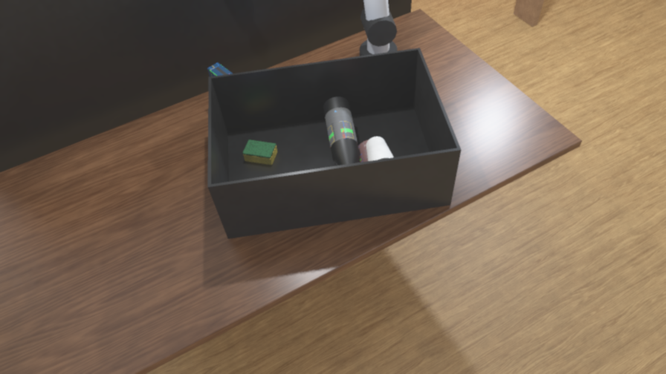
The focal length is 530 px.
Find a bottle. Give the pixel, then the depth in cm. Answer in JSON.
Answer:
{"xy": [341, 131], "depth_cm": 146.1}

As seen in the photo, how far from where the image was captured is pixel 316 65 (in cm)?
149.0

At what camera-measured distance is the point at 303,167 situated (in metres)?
1.53

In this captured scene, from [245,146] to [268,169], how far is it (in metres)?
0.10

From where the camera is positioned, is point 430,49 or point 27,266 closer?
point 27,266

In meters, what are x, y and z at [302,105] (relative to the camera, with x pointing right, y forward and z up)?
(-0.091, 1.598, 0.245)

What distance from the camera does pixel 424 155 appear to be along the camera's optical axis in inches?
49.18

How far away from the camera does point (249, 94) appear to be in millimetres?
1536

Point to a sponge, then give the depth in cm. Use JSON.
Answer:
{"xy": [260, 152], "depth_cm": 153.3}

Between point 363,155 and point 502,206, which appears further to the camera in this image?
point 502,206

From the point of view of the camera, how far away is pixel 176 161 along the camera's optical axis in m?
1.58

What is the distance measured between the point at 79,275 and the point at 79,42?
66.9 centimetres

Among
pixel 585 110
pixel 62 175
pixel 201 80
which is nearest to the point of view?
pixel 62 175

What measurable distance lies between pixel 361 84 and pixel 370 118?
122 millimetres

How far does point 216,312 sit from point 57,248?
1.628ft

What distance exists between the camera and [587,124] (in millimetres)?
2574

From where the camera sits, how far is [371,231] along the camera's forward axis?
4.551 ft

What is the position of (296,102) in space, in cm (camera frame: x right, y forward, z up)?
(-11.0, 158.3, 25.4)

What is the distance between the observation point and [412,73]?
5.121 feet
